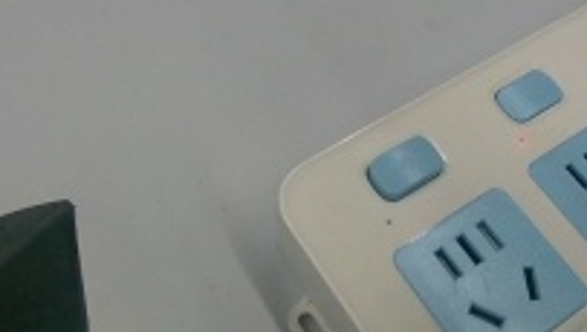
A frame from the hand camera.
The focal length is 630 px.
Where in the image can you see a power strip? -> (585,186)
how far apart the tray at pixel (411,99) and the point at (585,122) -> Tray not found
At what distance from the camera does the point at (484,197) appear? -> 14.9 cm
